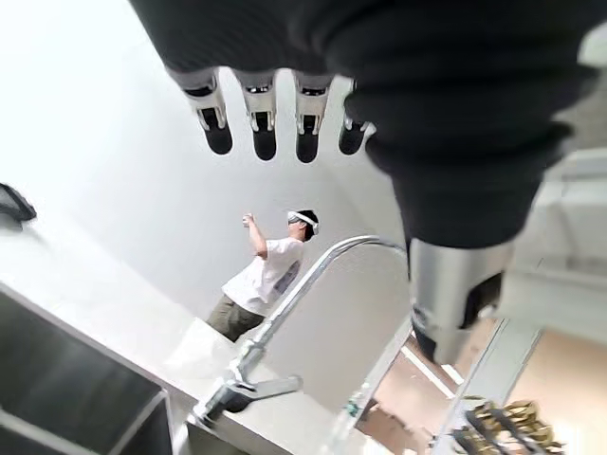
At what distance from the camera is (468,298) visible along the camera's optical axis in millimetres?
70

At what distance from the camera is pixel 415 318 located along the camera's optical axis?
8.5cm

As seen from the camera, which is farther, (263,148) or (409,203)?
(263,148)

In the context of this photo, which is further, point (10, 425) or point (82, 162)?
point (82, 162)

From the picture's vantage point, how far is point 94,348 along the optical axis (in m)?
0.490

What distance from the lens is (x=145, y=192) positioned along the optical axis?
1497mm

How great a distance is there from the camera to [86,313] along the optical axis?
0.592 meters

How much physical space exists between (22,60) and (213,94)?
5.732 ft

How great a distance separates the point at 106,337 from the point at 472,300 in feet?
2.200

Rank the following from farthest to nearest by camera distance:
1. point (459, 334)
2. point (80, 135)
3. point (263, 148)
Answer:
point (80, 135), point (263, 148), point (459, 334)

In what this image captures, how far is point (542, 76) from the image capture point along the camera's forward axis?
43 mm

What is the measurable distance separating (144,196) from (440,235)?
168.9 cm

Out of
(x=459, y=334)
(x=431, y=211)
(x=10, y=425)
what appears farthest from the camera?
(x=10, y=425)

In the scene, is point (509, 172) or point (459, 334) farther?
point (459, 334)

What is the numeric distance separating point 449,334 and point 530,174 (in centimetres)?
4.7

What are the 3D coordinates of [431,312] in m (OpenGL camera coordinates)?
(0.031, -0.018, -0.077)

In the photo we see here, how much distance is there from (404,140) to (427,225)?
0.72 inches

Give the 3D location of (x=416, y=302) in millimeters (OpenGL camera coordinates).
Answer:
(29, -16, -80)

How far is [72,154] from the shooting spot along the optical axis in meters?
1.339

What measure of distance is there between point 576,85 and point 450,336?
0.061 metres

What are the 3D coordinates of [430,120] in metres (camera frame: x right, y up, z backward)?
(0.019, 0.020, -0.048)

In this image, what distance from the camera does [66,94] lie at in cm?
131.3

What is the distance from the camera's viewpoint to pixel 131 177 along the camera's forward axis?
1461 mm
